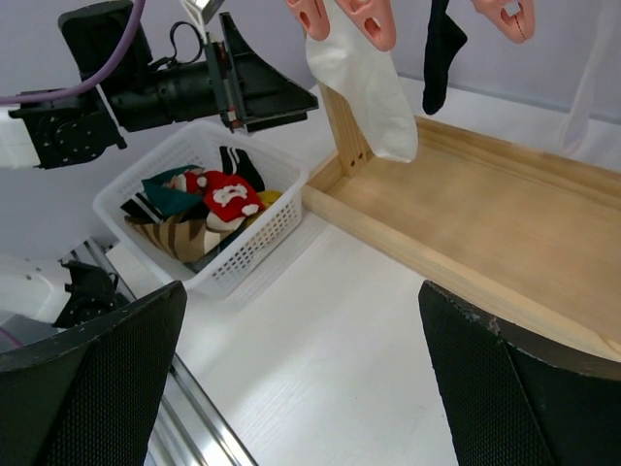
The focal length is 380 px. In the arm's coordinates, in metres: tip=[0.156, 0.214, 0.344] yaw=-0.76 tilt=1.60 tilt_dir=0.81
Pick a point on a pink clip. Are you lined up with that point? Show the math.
Pink clip: at (372, 15)
Spot straight below the gripper: (392, 463)
Error right in the picture ≈ 0.051 m, ignoring height (the point only appears left of the landing spot because of the viewpoint)
Error up in the picture ≈ 0.154 m
Picture right, in the arm's axes = (cos(yaw), sin(yaw)) = (cos(-0.76), sin(-0.76)) = (0.725, -0.689)
Picture up, in the arm's axes = (-sin(yaw), cos(yaw)) = (0.689, 0.725)
Move = error right · picture right + error up · picture up = 0.051 · (0.725, -0.689) + 0.154 · (0.689, 0.725) = (0.143, 0.077) m
New position = tip + move = (0.156, 0.214) + (0.143, 0.077) = (0.299, 0.291) m
Distance to move = √(0.143² + 0.077²) = 0.162 m
Lined up (within 0.02 m)? 0.162 ≥ 0.02, so no
